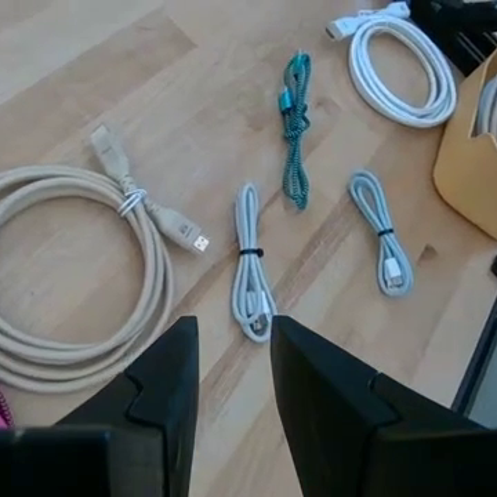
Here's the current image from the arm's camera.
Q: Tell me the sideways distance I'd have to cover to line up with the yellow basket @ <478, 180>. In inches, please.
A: 10.0 in to the right
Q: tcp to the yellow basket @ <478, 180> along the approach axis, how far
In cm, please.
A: 31.2 cm
